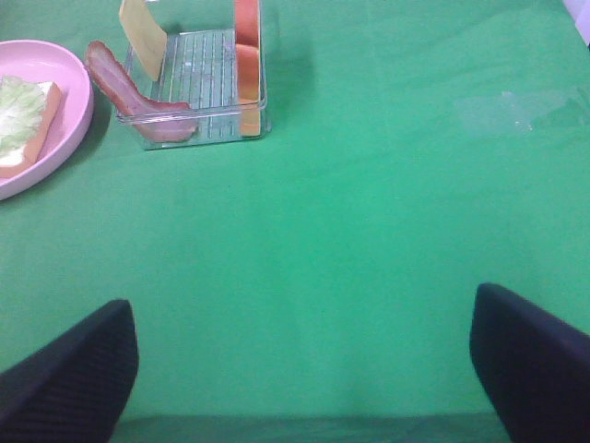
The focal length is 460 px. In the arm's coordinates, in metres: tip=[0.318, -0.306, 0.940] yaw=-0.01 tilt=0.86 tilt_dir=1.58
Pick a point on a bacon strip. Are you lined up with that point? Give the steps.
Bacon strip: at (107, 73)
Where the gripper would land if lowered vertically: (291, 402)
Error right in the picture ~ -0.155 m
Error up in the picture ~ 0.250 m
Picture right, in the arm's axes = (cos(yaw), sin(yaw)) = (cos(-0.01), sin(-0.01)) = (1.000, -0.010)
Picture up, in the arm's axes = (-sin(yaw), cos(yaw)) = (0.010, 1.000)
Move = error right * picture right + error up * picture up = -0.155 * (1.000, -0.010) + 0.250 * (0.010, 1.000) = (-0.152, 0.252) m
Target = tip + move = (0.318, -0.306) + (-0.152, 0.252) = (0.166, -0.054) m
Distance to move = sqrt((-0.152)**2 + 0.252**2) = 0.294 m
Lined up (within 0.02 m)? 0.294 >= 0.02, so no
